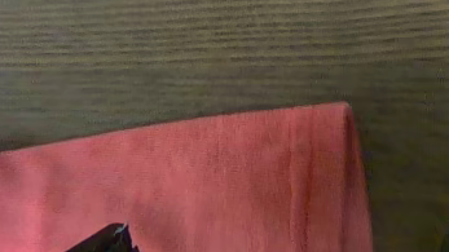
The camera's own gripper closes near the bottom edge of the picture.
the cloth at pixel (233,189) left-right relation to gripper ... Left.
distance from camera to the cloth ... 5 inches.
